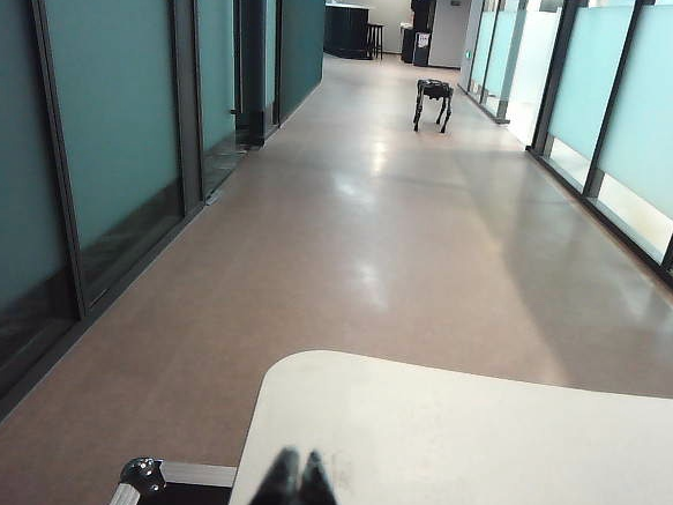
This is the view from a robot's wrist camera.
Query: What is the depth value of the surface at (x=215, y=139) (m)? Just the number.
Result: 3.070
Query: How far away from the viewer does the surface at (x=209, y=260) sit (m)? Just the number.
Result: 2.286
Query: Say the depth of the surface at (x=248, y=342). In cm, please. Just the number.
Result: 174.9
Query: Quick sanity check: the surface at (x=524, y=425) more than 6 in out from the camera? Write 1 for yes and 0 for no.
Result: 1
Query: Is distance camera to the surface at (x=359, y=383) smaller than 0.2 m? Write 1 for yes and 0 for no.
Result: 0
